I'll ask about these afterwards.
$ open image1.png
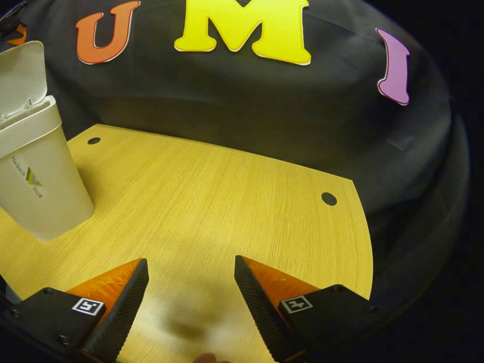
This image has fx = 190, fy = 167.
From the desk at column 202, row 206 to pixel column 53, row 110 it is 38.4 centimeters.
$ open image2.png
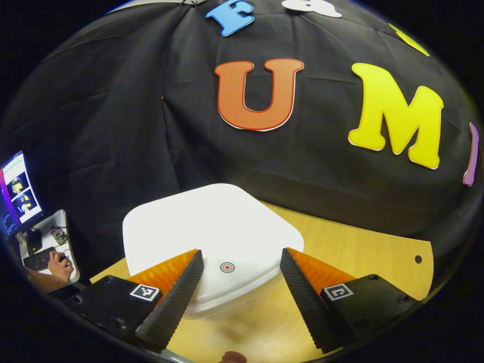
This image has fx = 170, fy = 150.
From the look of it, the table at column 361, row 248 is 40.1 centimeters from the camera.
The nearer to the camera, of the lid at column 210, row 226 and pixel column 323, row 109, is the lid at column 210, row 226.
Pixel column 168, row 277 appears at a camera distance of 9.1 centimeters.
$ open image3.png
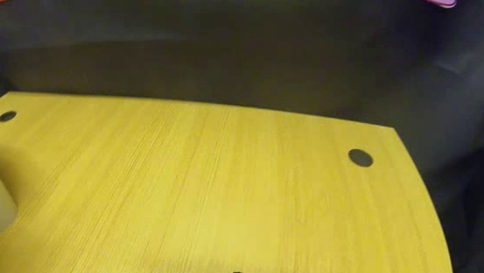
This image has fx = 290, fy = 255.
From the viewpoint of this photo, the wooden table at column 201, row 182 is 45.5 centimeters away.
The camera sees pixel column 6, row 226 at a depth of 32.4 centimeters.
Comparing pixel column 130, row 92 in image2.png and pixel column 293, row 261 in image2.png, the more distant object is pixel column 130, row 92 in image2.png.
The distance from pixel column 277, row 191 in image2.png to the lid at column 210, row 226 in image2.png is 40.8 centimeters.
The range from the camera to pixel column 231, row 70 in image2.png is 45.7 centimeters.
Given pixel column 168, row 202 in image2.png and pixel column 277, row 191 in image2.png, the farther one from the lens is pixel column 277, row 191 in image2.png.
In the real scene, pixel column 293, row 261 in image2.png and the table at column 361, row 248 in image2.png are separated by 47.9 centimeters, point to point.
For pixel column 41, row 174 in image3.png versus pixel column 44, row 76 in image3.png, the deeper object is pixel column 44, row 76 in image3.png.
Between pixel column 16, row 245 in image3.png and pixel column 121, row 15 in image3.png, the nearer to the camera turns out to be pixel column 16, row 245 in image3.png.
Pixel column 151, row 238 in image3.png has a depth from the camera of 35.7 centimeters.
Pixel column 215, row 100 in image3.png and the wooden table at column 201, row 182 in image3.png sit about 27.0 centimeters from each other.
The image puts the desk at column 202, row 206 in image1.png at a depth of 42.9 centimeters.
